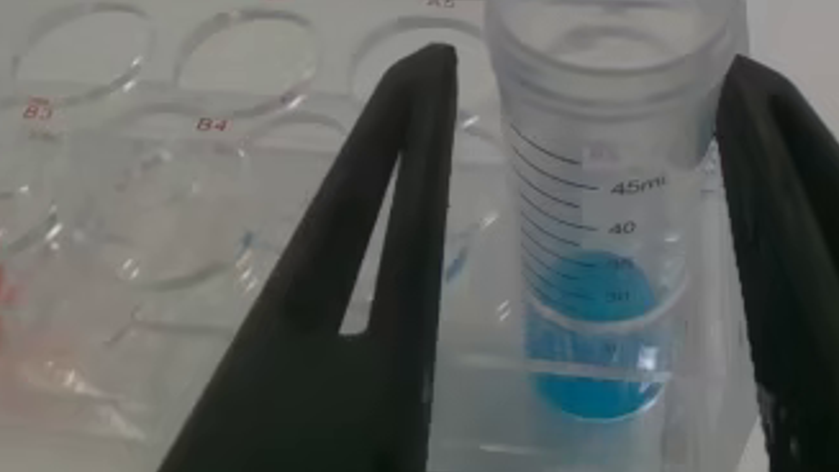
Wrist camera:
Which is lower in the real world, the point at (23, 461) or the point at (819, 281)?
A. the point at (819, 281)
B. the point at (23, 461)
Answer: B
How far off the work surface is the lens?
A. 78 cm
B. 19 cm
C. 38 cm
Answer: B
